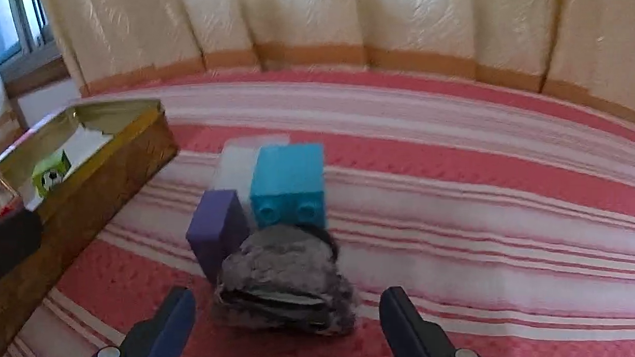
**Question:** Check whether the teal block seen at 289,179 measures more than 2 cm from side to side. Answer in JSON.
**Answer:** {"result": true}

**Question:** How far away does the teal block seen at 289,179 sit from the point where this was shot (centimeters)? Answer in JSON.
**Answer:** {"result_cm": 13.5}

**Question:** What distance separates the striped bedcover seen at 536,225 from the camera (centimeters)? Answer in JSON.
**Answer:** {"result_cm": 16.9}

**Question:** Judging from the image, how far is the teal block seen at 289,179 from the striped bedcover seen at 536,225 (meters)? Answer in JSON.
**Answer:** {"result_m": 0.177}

